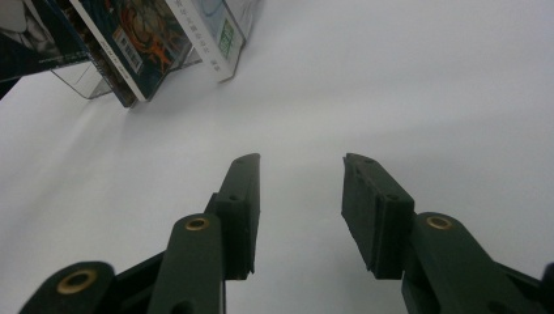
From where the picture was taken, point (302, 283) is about thirteen centimetres away.
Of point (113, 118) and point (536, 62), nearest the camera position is point (536, 62).
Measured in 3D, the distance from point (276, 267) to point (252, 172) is seven centimetres.
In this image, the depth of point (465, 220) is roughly twelve centimetres.
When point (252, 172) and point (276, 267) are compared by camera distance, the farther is point (276, 267).
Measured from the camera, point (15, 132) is forty-one centimetres away.
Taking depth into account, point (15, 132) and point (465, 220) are fifty-five centimetres apart.
